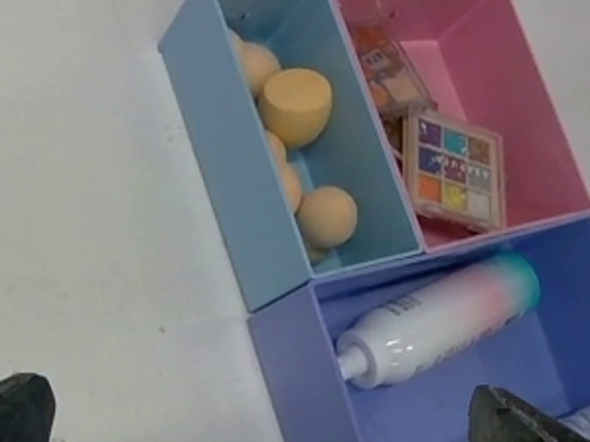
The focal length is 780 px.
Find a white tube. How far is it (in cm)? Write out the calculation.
Pixel: (425, 326)
Edges: (420, 288), (453, 353)
Apparent span = sqrt((453 - 420)^2 + (353 - 288)^2) = 73 px
Real span ≈ 4.1 cm
Distance = focal length * real span / apparent span = 780 * 4.1 / 73 = 43.8 cm
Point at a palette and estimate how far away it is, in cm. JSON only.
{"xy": [454, 172], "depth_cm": 48.3}
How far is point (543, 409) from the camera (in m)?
0.515
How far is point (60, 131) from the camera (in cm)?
40.2
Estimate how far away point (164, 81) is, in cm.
44.1
